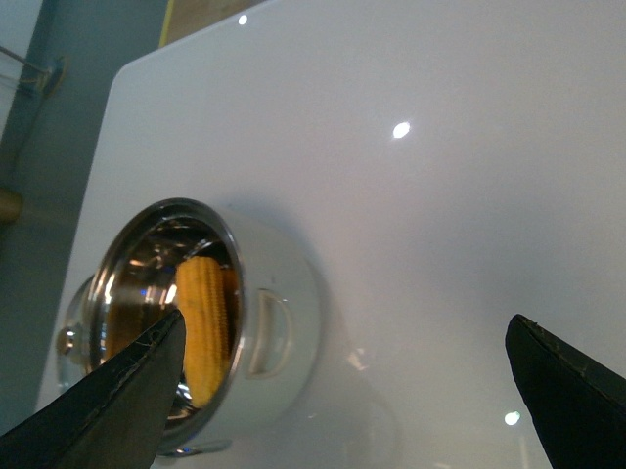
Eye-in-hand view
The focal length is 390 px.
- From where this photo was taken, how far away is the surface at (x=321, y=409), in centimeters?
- 40.8cm
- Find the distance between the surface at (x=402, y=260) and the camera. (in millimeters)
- 408mm
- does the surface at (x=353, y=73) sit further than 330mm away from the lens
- Yes
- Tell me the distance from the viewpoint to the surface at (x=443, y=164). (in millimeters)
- 412mm
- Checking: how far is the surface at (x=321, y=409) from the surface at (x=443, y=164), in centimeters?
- 29.0cm
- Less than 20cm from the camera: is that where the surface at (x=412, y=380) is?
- No
